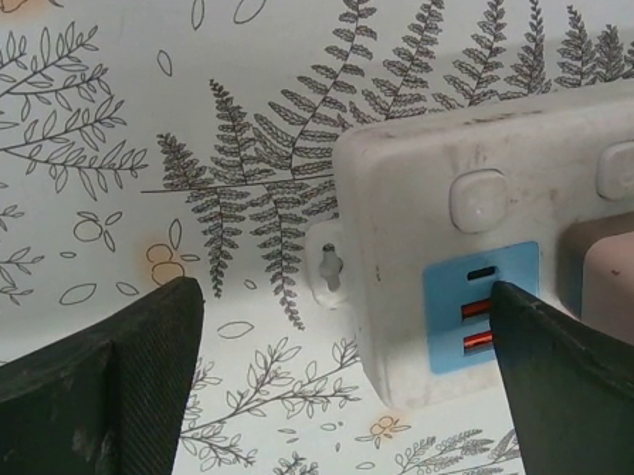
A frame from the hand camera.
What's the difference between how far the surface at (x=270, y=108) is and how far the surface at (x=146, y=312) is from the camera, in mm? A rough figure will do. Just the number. 32
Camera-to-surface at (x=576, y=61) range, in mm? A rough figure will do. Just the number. 162
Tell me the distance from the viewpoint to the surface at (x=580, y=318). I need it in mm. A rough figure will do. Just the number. 149
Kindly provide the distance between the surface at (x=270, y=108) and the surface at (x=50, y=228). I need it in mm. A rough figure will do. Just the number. 66
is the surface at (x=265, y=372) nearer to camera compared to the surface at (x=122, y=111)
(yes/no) no
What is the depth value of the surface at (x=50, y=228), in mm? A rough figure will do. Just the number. 149
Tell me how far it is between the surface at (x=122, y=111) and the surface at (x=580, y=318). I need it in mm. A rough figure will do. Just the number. 134
